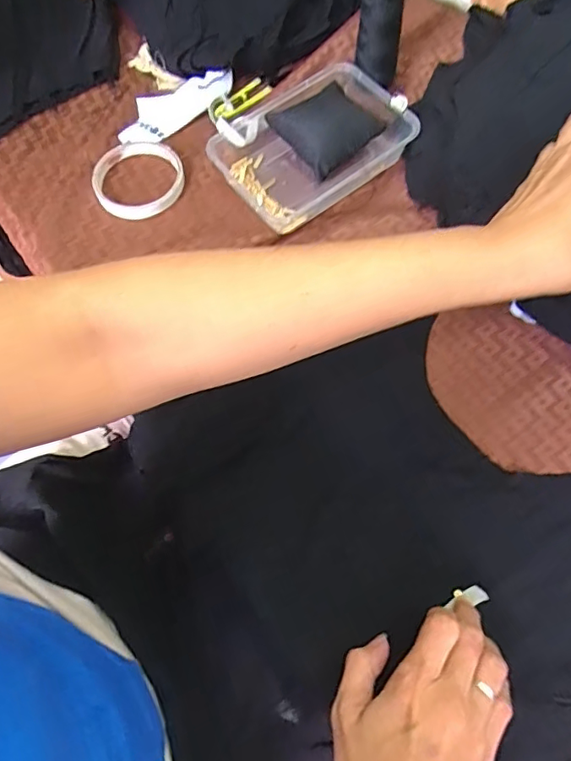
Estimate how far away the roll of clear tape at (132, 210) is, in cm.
50.7
